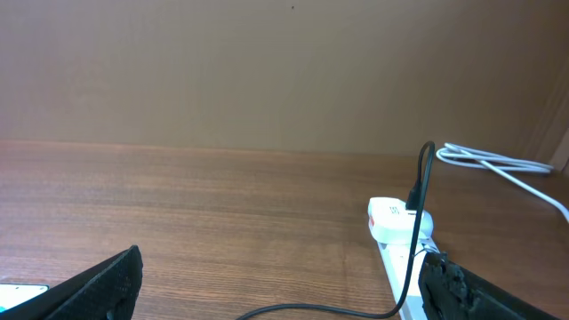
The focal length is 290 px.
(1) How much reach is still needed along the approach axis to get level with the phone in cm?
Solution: 13.7 cm
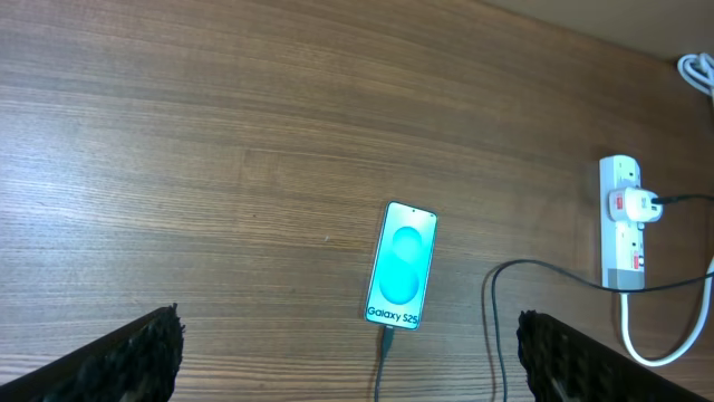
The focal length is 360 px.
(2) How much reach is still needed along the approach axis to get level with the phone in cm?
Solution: 31.1 cm
